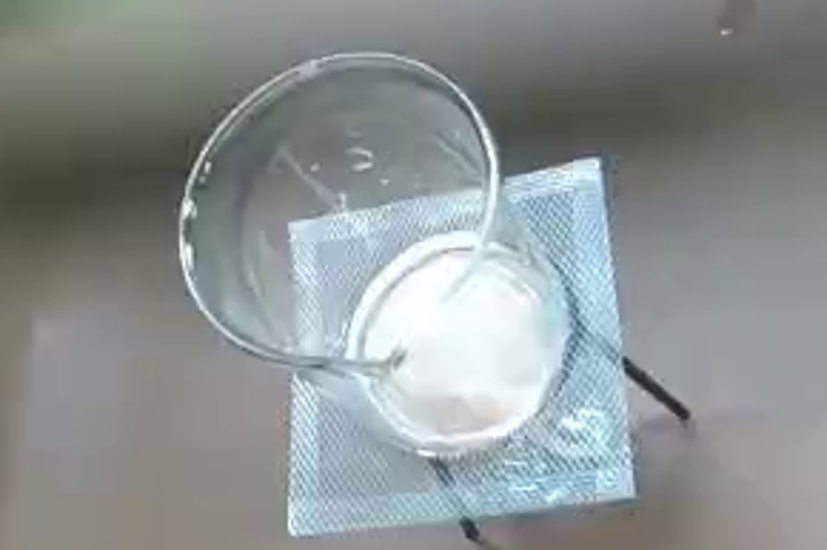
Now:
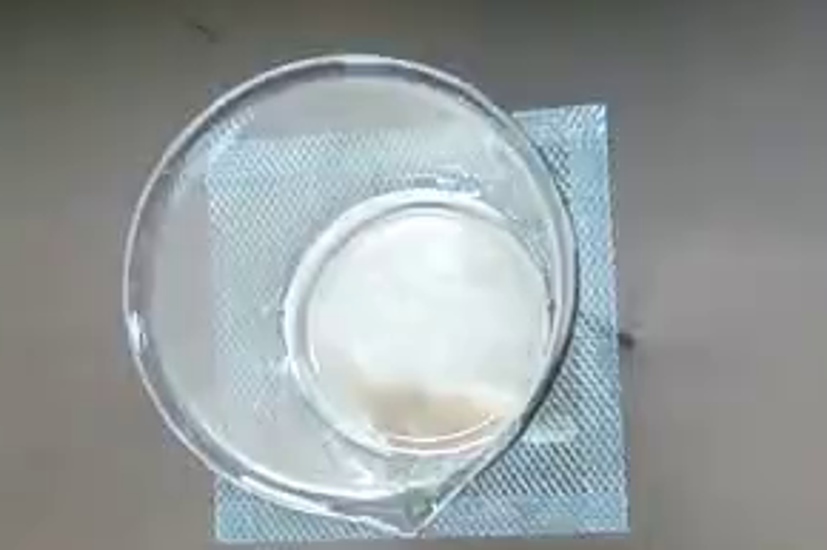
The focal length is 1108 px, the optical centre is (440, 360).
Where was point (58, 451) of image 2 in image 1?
[197, 547]
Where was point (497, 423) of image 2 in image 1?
[518, 415]
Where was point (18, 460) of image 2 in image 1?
out of view
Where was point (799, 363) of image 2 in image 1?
out of view
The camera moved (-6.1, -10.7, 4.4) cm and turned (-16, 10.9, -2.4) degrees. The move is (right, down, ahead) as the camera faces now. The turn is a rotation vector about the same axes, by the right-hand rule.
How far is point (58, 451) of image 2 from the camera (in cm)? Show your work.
Same point in image 1: (197, 547)
Lens distortion: small
Corrected for the turn = (197, 547) rotated by (16, -10.9, 2.4) degrees = (-37, 221)
Shift in y = 221 - 451 = -230 px
Pixels from centre = 221 - 360 = -139 px
Depth = (focal length × move down - pixels from centre × move ahead) / shift = (1108 × (-10.7) - (-139) × 4.4) / (-230) = (-11855.6 - (-611.6)) / (-230) = -11244 / (-230) = 48.9 cm
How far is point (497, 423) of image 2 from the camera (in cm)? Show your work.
Same point in image 1: (518, 415)
Lens distortion: small
Corrected for the turn = (518, 415) rotated by (16, -10.9, 2.4) degrees = (309, 98)
Shift in y = 98 - 423 = -325 px
Pixels from centre = 98 - 360 = -262 px
Depth = (focal length × move down - pixels from centre × move ahead) / shift = (1108 × (-10.7) - (-262) × 4.4) / (-325) = (-11855.6 - (-1152.8)) / (-325) = -10702.8 / (-325) = 32.9 cm
